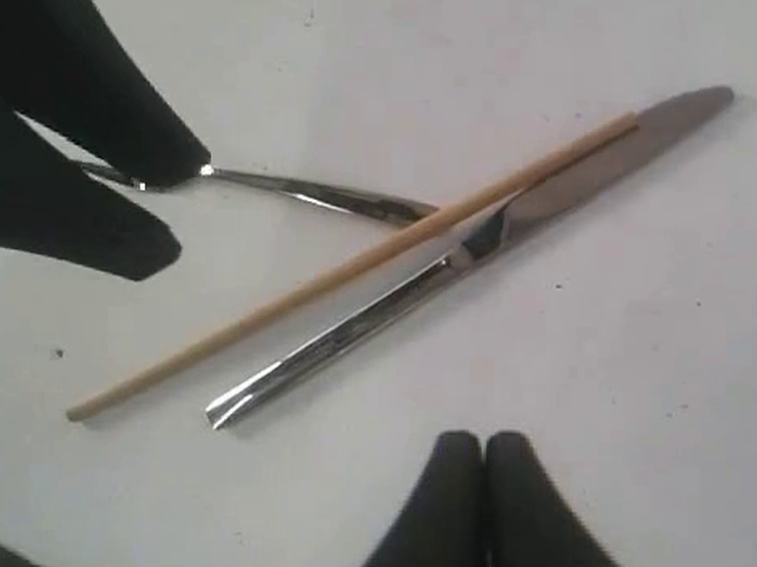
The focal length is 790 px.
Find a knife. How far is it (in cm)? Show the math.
Pixel: (664, 124)
Opposite edges: (210, 423), (723, 87)
Apparent size = sqrt((723 - 210)^2 + (423 - 87)^2) = 613 px
Actual size ≈ 21.3 cm
Distance from the camera = focal length * actual size / apparent size = 790 * 21.3 / 613 = 27.5 cm
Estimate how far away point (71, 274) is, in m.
0.322
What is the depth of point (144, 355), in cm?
30.6
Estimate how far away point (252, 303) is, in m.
0.297
